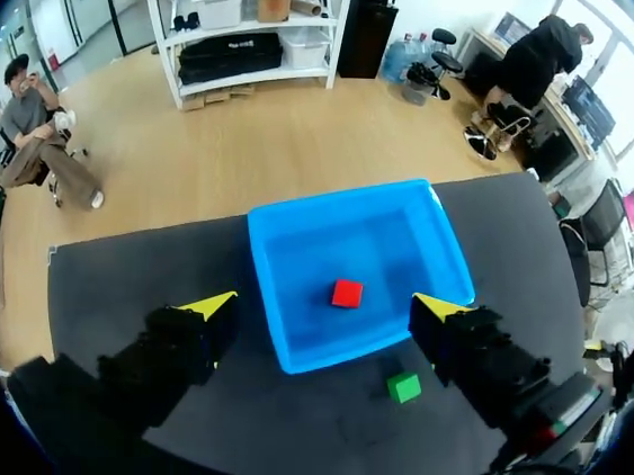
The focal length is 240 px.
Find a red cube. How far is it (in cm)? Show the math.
Position in the image: (348, 293)
Opposite edges: (344, 308), (351, 280)
Span in the image = sqrt((351 - 344)**2 + (308 - 280)**2) = 29 px
Physical span ~ 3.1 cm
Depth = focal length * physical span / span in the image = 240 * 3.1 / 29 = 25.7 cm
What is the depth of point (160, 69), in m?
1.572
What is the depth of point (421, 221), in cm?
30.5
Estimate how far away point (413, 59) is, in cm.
155.7
